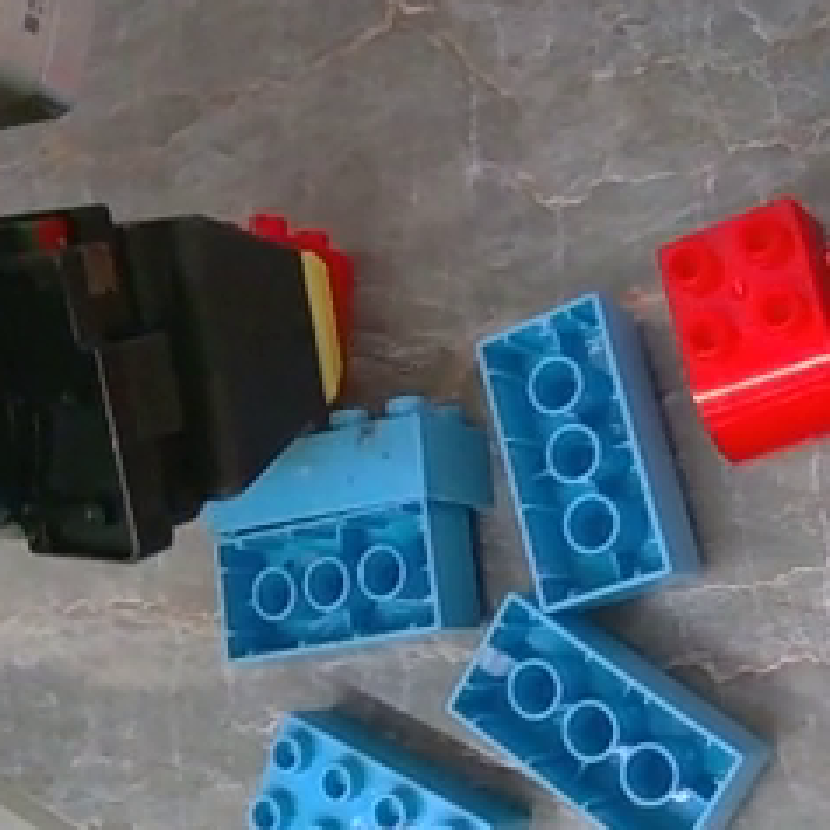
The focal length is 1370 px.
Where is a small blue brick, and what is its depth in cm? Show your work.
Pixel: (600, 726)
Edge pixels: (483, 645), (731, 822)
Size in pixels = sqrt((731 - 483)^2 + (822 - 645)^2) = 305 px
True size: about 6.7 cm
Distance = focal length * true size / size in pixels = 1370 * 6.7 / 305 = 30.1 cm
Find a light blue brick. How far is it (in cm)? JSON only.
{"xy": [390, 824], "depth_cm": 31.7}
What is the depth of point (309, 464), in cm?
32.1
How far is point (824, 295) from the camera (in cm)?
28.1
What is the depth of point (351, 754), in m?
0.325
